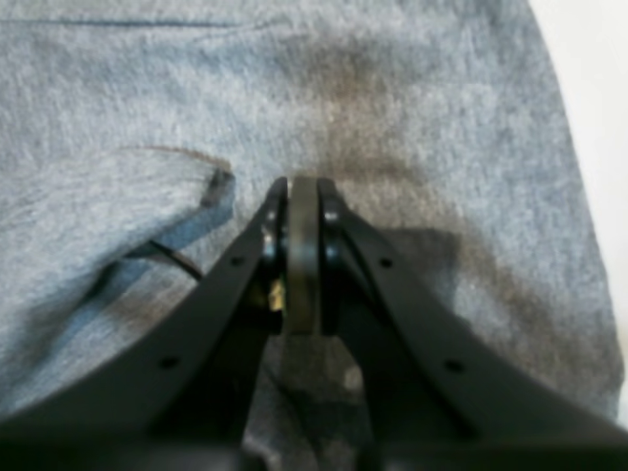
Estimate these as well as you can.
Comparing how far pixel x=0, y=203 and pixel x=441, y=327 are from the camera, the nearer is pixel x=441, y=327.
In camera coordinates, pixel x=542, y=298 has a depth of 11.4cm.
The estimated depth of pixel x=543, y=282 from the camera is 11.4cm.
